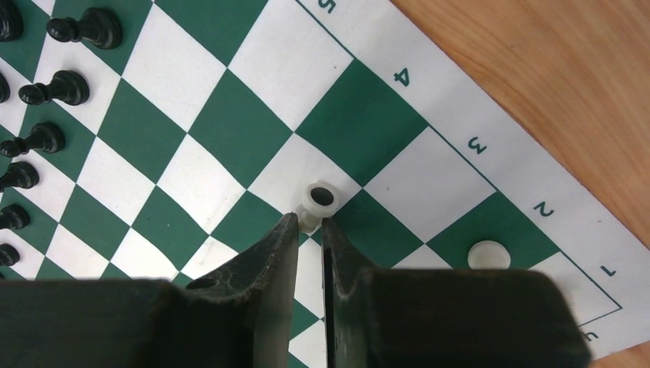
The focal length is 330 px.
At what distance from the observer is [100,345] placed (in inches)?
1.16

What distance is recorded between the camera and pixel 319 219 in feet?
0.489

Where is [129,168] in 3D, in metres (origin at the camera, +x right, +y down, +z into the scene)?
(-0.097, -0.007, 0.165)

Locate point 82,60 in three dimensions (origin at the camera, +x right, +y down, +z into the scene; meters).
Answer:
(-0.107, -0.054, 0.145)

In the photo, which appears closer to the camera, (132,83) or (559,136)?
(559,136)

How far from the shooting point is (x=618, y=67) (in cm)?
10.2

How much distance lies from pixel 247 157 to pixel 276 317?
0.079 m

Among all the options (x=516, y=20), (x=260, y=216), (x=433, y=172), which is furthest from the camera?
(x=260, y=216)

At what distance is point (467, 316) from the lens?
0.101ft

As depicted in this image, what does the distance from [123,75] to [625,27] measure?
0.605ft

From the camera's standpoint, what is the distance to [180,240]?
0.177 meters

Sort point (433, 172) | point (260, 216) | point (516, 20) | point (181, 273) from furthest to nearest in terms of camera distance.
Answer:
point (181, 273), point (260, 216), point (433, 172), point (516, 20)

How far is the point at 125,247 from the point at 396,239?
0.507 ft

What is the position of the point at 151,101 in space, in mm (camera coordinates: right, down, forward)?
(-76, -36, 145)

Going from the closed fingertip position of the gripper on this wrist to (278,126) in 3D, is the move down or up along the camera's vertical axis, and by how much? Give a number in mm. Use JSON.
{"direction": "up", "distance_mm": 41}

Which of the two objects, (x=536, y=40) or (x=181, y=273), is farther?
(x=181, y=273)

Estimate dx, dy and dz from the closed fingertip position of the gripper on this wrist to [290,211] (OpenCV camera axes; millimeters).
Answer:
(-8, -4, 2)

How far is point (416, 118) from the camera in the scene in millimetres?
122

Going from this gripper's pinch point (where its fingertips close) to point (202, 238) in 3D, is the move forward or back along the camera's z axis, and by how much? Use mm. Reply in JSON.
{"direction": "forward", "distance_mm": 23}

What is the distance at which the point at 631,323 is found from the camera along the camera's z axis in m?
0.136

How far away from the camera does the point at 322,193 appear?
0.144m

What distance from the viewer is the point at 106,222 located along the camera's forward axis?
0.608 ft

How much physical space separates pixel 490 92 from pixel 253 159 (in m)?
0.097

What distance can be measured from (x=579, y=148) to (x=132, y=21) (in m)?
0.176

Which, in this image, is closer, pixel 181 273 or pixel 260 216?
pixel 260 216

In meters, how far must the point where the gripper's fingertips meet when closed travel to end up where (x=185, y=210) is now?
0.066

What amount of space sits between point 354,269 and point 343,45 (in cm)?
7.9
